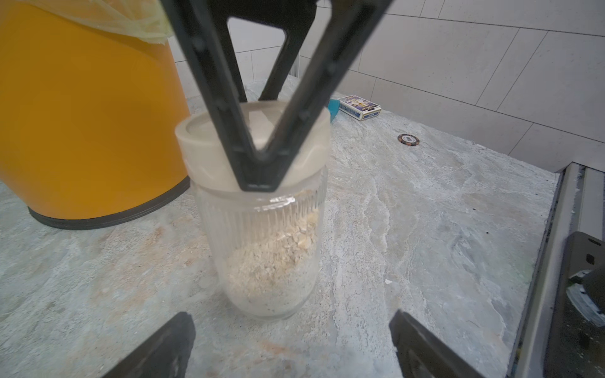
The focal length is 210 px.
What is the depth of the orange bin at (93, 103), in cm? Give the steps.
True size ≈ 19.2 cm
Edge pixels: (94, 29), (94, 227)
Size in the image = 227 - 29 = 198 px
Distance = focal length · true size / size in the image = 210 · 19.2 / 198 = 20.4 cm
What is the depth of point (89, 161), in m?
0.21
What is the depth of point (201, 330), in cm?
18.1
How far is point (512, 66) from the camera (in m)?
0.39
